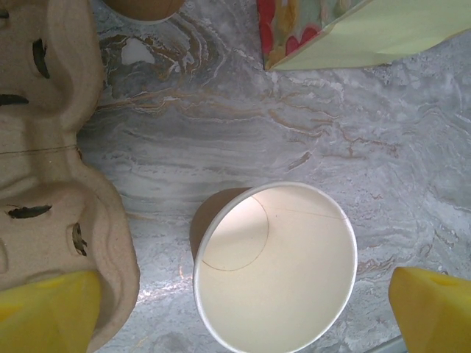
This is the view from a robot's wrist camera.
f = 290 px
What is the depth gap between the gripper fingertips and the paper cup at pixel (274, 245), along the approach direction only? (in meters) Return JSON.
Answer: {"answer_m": 0.108}
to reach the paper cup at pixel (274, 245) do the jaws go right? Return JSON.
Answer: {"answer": true}
